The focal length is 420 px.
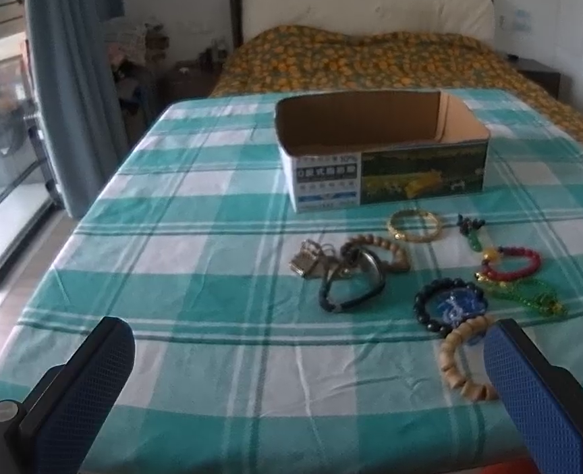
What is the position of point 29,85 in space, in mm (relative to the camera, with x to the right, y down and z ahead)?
(-1514, -828, 1929)

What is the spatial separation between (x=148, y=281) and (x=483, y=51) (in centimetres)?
257.1

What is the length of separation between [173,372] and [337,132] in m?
0.474

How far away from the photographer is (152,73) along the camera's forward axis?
8.017ft

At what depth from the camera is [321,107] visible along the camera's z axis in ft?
2.127

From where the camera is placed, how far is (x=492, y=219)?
1.658ft

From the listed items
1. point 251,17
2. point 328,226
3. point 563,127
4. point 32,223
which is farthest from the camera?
point 251,17

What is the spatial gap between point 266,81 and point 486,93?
1.387 meters

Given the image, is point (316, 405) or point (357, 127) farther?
point (357, 127)

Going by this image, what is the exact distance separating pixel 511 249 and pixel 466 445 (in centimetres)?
25.6

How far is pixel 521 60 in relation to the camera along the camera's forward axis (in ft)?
8.248

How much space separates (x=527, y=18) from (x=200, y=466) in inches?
129.57

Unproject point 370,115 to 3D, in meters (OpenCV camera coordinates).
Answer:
(0.130, -0.199, 0.660)

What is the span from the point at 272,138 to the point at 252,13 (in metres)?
2.029

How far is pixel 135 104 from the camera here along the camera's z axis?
7.580ft

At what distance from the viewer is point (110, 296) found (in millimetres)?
433

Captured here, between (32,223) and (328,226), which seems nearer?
(328,226)

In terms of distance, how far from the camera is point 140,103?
2363 mm

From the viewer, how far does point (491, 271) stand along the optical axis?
0.416m

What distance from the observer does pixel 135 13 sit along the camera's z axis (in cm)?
247.5

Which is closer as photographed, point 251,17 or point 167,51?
point 251,17

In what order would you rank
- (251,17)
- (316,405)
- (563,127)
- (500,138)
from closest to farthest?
(316,405) → (500,138) → (563,127) → (251,17)

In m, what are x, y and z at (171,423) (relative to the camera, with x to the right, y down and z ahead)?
(-0.098, 0.152, 0.306)
